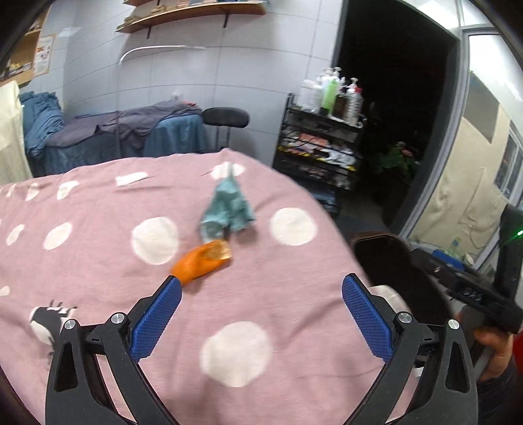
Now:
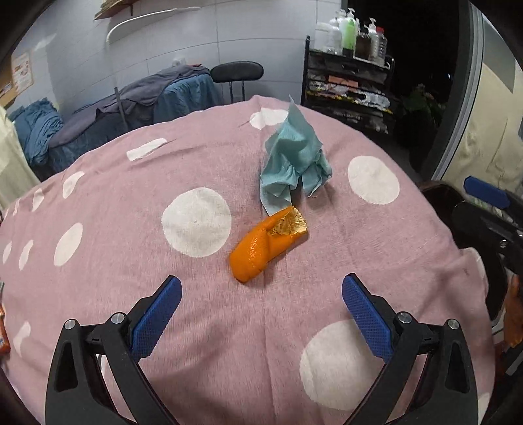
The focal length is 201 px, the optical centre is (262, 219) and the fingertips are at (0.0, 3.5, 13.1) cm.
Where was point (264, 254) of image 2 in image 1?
[194, 271]
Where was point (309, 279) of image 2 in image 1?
[224, 293]
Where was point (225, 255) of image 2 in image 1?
[169, 266]
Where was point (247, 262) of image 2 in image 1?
[181, 274]
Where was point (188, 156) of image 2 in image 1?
[159, 192]
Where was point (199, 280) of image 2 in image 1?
[149, 279]
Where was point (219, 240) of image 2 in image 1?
[167, 255]
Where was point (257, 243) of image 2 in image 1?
[190, 262]
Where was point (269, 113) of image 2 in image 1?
[228, 167]
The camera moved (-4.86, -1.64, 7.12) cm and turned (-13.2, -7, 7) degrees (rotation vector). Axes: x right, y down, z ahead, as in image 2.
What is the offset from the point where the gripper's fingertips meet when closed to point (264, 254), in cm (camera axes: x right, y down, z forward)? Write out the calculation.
In image 1: (194, 271)
Lens distortion: too large to triangulate
Depth ≈ 16.9 cm
Right of the camera = (x - centre x) * depth / focal length = (264 - 262) * 16.9 / 201 = 0.2 cm
Down from the camera = (y - centre y) * depth / focal length = (254 - 219) * 16.9 / 201 = 2.9 cm
Offset = (right, down, depth) - fingertips = (0.2, 2.9, 16.9) - (0.0, 3.5, 13.1) = (0.2, -0.6, 3.8) cm
Between the fingers? no
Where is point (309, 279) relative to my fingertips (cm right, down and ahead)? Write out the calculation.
In image 1: (224, 293)
Lens distortion: small
Without the rotation = (224, 293) rotated by (13.2, 7, -7) degrees = (256, 245)
Parallax in x = 256 - 309 = -53 px
Pixels from centre = 256 - 262 = -6 px
Depth = (focal length * move right - pixels from centre * move ahead) / parallax = (201 * (-4.86) - (-6) * 7.12) / (-53) = (-976.86 - (-42.72)) / (-53) = -934.14 / (-53) = 17.6 cm
Right of the camera ≈ 4.3 cm
Down from the camera ≈ 5.5 cm
Offset = (right, down, depth) - fingertips = (4.3, 5.5, 17.6) - (0.0, 3.5, 13.1) = (4.3, 2.0, 4.5) cm
Between the fingers? no
